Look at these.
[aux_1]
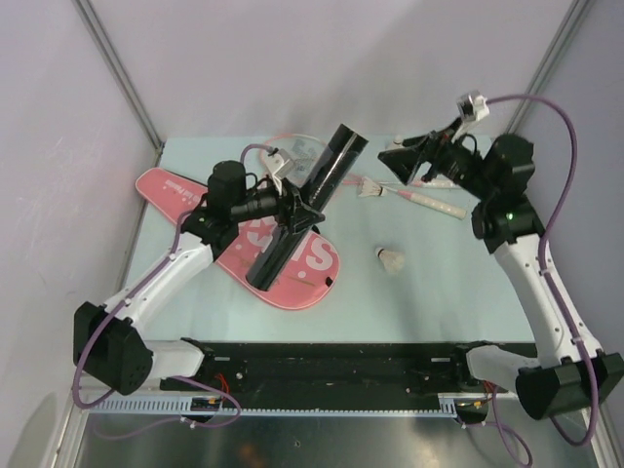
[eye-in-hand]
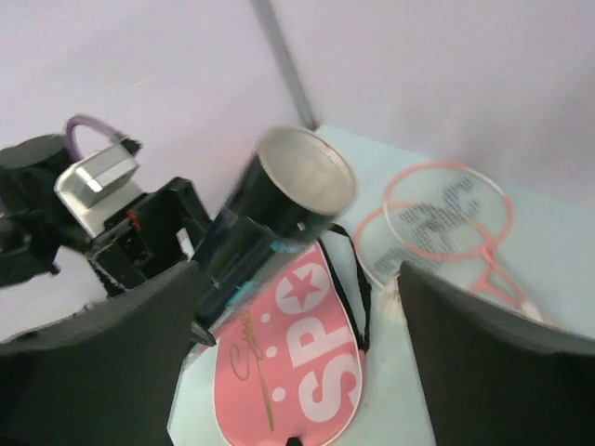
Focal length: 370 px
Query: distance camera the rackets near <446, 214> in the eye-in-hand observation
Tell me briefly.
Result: About 64.6 centimetres from the camera.
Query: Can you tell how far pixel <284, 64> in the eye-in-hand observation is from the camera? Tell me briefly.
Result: Estimated at 90.3 centimetres.
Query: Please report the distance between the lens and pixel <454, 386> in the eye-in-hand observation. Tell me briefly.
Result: It's 9.5 centimetres away.
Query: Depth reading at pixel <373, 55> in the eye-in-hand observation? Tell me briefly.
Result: It's roughly 68.5 centimetres from the lens.
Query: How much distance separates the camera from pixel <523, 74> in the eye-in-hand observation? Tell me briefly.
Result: About 49.8 centimetres.
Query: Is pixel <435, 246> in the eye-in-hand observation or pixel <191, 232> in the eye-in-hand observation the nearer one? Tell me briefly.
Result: Pixel <191, 232> in the eye-in-hand observation is closest.
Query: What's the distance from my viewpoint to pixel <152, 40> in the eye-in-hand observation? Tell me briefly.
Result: About 72.2 centimetres from the camera.
